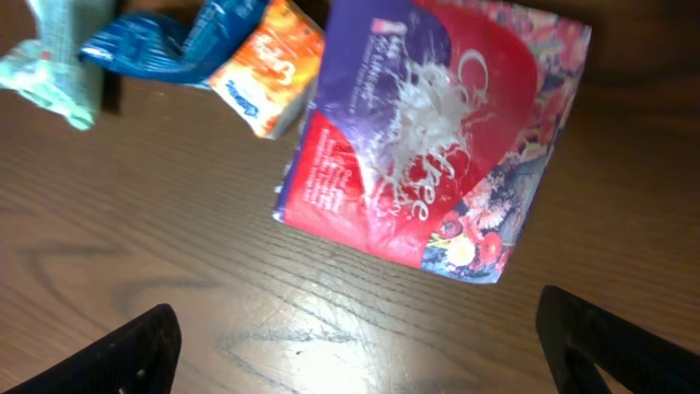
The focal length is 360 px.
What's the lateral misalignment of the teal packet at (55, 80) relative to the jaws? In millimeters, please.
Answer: Left: 197 mm.
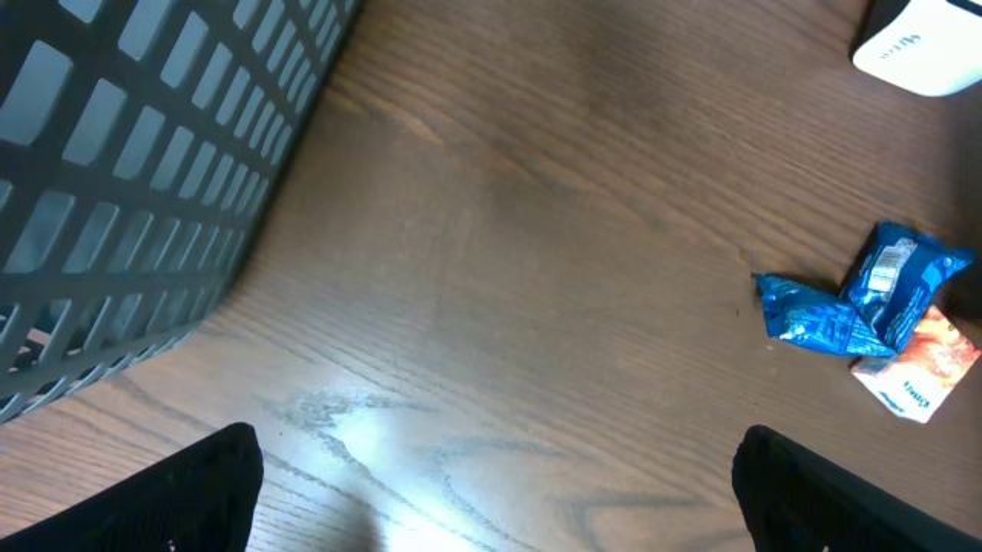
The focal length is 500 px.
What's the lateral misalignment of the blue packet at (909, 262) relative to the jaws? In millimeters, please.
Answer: Right: 301 mm.
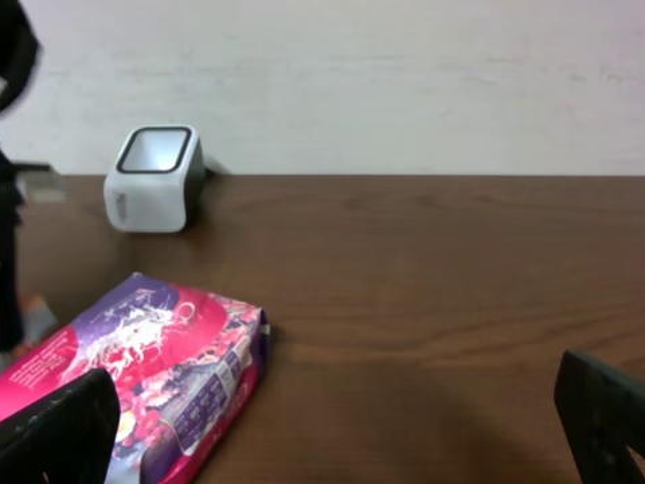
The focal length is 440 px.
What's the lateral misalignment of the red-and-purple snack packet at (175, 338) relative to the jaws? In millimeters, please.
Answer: Left: 91 mm.
